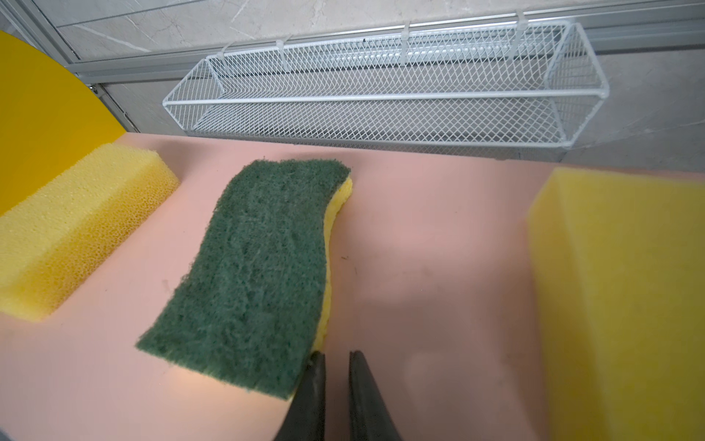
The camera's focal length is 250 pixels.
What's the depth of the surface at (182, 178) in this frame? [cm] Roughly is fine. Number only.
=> 20
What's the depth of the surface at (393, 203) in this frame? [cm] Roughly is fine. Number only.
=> 15
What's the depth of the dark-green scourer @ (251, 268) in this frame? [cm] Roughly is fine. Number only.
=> 11
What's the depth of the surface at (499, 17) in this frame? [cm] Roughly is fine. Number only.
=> 25
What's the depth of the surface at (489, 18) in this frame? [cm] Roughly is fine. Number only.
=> 25
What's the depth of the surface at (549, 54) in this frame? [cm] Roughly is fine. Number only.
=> 24
